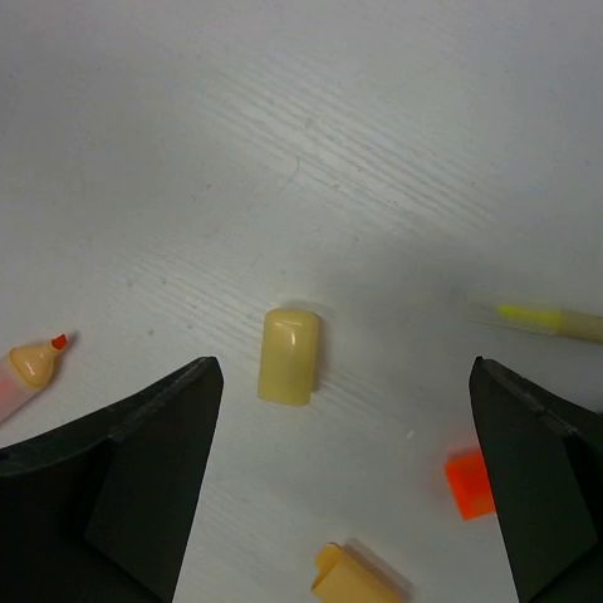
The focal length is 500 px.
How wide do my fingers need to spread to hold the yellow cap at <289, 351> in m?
Approx. 0.024 metres.
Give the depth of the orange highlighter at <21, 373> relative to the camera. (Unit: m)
Approx. 0.237 metres.
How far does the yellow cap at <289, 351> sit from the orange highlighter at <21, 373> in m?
Approx. 0.134 metres.
